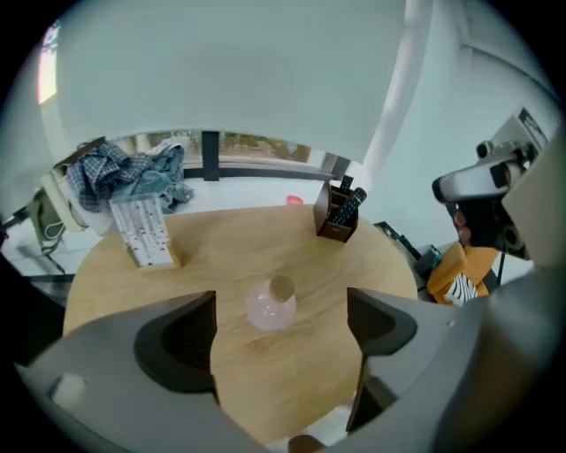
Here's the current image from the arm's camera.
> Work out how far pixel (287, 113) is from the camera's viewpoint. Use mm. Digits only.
479
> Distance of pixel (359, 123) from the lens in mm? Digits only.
587
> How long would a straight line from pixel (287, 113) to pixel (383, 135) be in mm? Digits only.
665
